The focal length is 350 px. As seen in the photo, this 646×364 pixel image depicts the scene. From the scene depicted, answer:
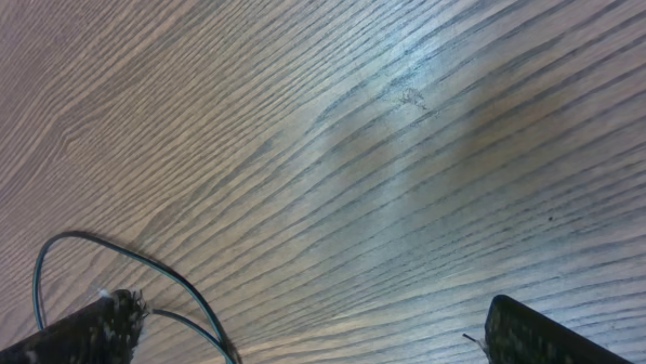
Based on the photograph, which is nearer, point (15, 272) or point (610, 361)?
point (610, 361)

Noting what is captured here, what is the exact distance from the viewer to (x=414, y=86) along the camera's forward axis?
0.176 m

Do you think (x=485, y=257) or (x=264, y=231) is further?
(x=264, y=231)

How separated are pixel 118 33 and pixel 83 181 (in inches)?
4.75

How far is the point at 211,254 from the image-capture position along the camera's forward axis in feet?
0.813

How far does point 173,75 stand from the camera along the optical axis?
22.0cm

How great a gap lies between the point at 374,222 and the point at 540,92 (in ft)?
0.338

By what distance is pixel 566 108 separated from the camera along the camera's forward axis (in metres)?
0.158

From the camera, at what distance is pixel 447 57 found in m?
0.168

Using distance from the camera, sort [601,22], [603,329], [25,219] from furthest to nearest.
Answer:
1. [25,219]
2. [603,329]
3. [601,22]

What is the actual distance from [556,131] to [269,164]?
150 mm

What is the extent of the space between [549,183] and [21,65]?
1.189 ft

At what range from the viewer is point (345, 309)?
22.3 centimetres

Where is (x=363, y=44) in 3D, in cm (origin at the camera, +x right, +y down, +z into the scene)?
(2.0, -7.0, 17.9)

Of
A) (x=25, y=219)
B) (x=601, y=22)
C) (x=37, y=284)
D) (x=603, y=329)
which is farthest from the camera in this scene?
(x=37, y=284)

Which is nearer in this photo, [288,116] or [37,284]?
[288,116]

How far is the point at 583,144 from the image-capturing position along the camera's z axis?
15.9 centimetres

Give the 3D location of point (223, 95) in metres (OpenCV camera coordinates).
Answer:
(-0.060, -0.052, 0.212)

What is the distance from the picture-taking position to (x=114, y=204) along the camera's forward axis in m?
0.267

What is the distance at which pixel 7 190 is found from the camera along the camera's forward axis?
12.11 inches

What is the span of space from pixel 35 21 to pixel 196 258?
205 millimetres

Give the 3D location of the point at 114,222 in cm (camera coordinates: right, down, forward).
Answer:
(-16.4, 3.2, 27.2)

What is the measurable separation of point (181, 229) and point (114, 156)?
0.242 feet
